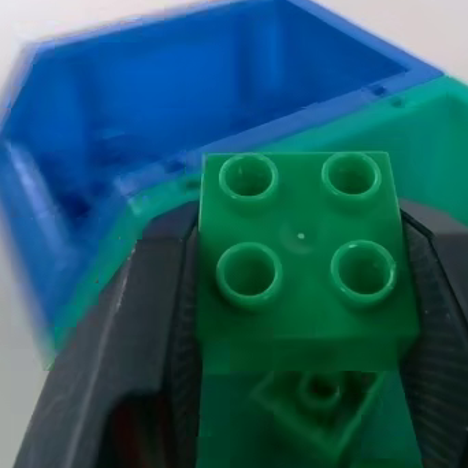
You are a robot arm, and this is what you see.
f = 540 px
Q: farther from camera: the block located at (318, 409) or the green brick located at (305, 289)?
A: The block.
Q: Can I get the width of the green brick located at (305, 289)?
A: 1.2 in.
